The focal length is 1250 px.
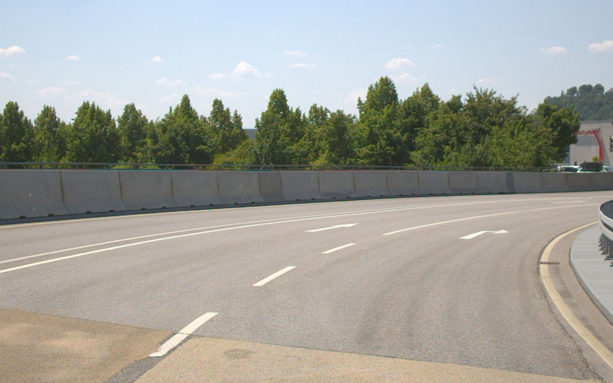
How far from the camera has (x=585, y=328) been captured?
12692 millimetres

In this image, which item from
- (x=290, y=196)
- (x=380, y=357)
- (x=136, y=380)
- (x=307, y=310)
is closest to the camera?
(x=136, y=380)

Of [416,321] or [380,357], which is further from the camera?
[416,321]

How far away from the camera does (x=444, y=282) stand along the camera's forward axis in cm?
1745

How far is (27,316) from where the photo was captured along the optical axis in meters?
12.4

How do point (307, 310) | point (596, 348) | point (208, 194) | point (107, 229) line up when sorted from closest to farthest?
point (596, 348)
point (307, 310)
point (107, 229)
point (208, 194)

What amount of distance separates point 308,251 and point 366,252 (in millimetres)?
1096

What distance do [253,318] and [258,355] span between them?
246cm

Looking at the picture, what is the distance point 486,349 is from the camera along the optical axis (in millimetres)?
10992

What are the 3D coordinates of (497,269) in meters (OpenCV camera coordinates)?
(2.98, 1.21, 19.44)

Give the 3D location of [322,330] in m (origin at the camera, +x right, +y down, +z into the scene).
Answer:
(0.16, 1.33, 12.04)

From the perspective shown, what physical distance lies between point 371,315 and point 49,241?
10925 millimetres

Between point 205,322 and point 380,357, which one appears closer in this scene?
point 380,357

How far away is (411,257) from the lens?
21.7 m

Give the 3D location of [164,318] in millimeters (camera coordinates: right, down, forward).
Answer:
(-1447, 1283, 12682)

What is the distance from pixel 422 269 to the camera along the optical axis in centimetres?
1921

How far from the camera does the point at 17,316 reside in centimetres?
1238

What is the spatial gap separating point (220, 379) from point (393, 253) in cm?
1350

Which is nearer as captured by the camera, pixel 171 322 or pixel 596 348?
pixel 596 348

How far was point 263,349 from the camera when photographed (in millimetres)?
10778

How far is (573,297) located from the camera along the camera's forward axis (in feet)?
51.9

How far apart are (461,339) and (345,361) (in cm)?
189

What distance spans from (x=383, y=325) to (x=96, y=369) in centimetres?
382
